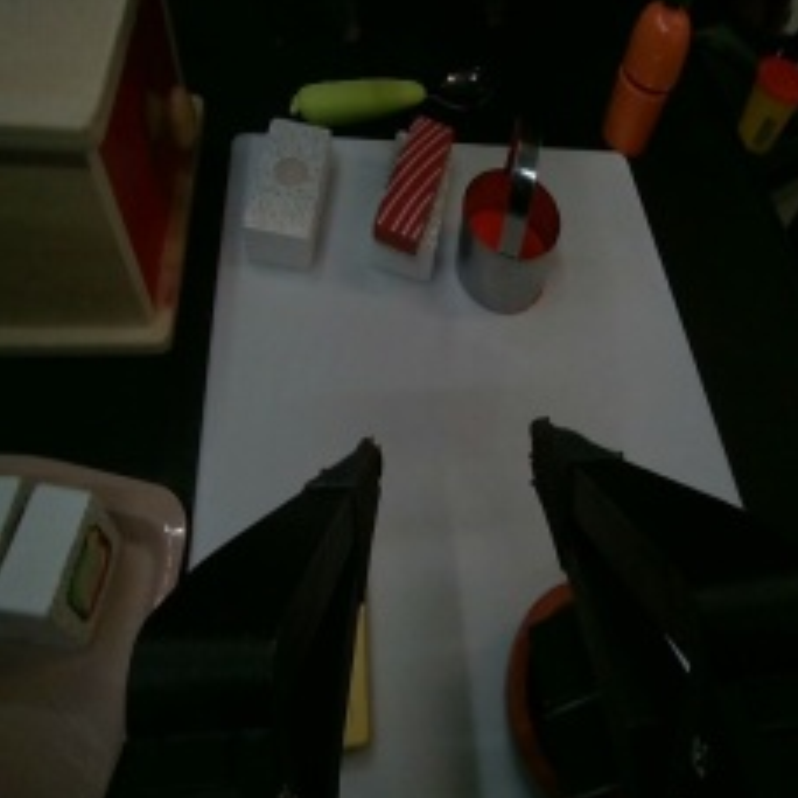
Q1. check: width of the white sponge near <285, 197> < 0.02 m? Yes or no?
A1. No.

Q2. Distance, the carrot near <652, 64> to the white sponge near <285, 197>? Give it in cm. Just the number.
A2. 25.4

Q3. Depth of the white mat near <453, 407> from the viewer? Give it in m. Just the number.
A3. 0.296

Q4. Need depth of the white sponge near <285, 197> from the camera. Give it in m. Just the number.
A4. 0.309

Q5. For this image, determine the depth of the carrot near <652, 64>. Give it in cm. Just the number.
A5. 37.1

